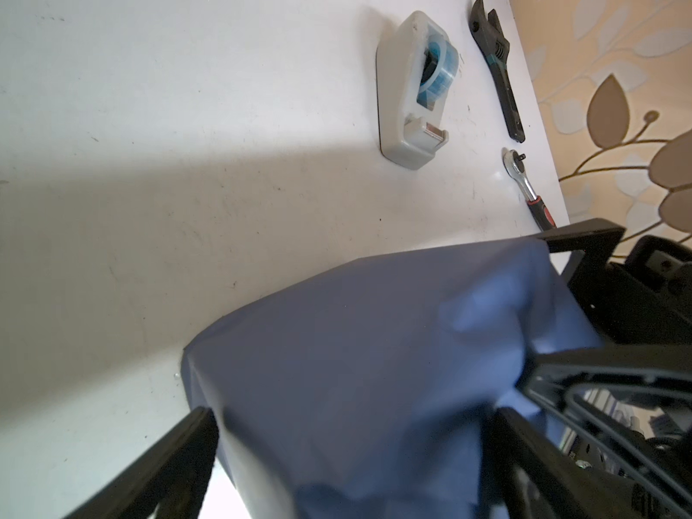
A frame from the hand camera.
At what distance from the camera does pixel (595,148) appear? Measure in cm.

Maybe 51.5 cm.

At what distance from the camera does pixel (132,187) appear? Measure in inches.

It's 6.3 in away.

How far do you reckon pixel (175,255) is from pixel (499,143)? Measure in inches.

It's about 16.7 in.

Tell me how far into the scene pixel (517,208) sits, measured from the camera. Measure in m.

It's roughly 0.405 m from the lens.

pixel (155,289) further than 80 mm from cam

yes

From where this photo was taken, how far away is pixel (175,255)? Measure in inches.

6.5 in from the camera.

